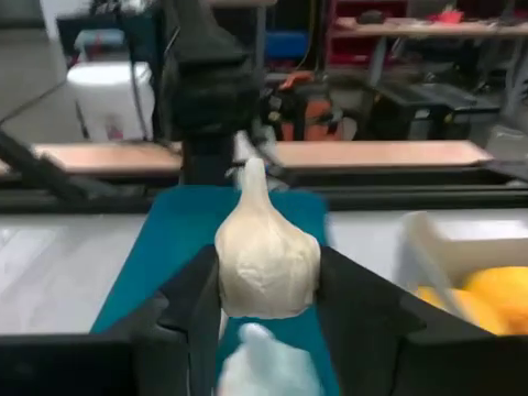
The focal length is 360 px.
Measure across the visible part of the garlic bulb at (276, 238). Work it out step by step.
True size ≈ 2.8 cm
Edge pixels: (216, 238), (314, 238)
Apparent size = 314 - 216 = 98 px
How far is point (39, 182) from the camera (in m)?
0.345
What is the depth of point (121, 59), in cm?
199.9
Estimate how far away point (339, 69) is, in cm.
356.1
